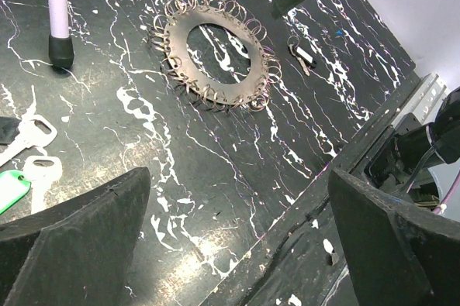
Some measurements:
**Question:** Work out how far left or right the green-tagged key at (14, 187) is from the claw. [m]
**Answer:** Maybe 0.166 m left.

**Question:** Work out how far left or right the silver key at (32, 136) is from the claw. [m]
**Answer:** Maybe 0.166 m left.

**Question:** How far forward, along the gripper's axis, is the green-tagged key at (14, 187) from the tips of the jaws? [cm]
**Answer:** 3.2 cm ahead.

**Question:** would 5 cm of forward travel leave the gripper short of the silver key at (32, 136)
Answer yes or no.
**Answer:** Yes

